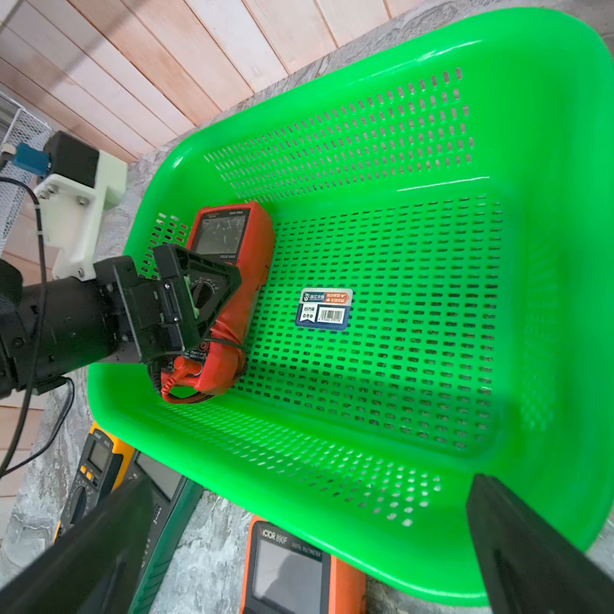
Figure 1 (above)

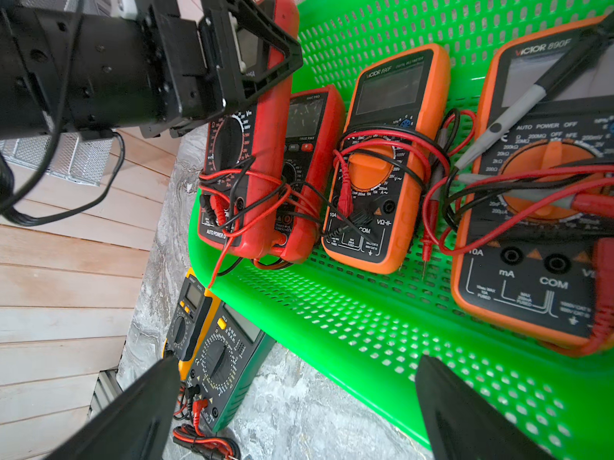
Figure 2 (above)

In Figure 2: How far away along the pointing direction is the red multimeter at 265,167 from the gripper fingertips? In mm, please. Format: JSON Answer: {"result_mm": 122}
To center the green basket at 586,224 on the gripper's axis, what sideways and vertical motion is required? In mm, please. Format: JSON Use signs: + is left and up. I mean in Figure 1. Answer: {"left_mm": -107, "up_mm": 53}
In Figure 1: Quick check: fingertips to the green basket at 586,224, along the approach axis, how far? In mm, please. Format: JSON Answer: {"result_mm": 72}
